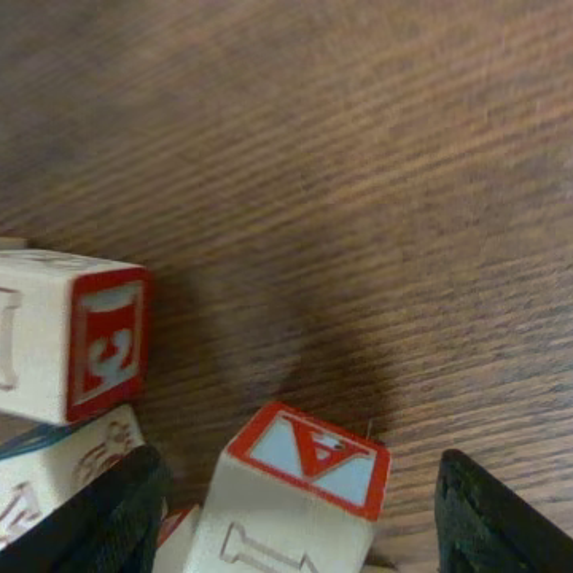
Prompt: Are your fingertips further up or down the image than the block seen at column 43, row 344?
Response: The fingertips are further down in the image.

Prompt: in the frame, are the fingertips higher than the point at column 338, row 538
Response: Yep.

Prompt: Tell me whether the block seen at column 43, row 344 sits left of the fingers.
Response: Yep

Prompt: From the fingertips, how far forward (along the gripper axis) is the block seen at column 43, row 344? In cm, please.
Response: Estimated 1.2 centimetres.

